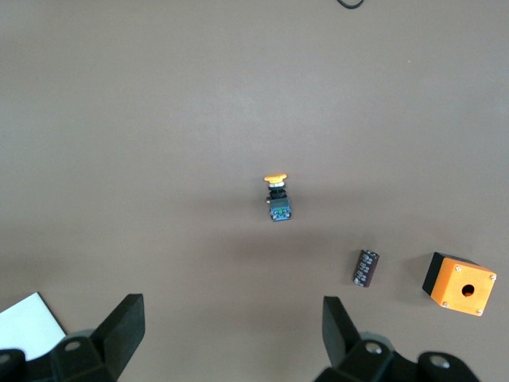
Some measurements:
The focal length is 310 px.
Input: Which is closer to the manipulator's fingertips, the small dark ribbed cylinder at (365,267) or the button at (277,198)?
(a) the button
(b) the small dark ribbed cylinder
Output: (a) the button
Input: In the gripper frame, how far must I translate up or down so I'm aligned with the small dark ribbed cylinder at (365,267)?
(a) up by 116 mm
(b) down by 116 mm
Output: (b) down by 116 mm
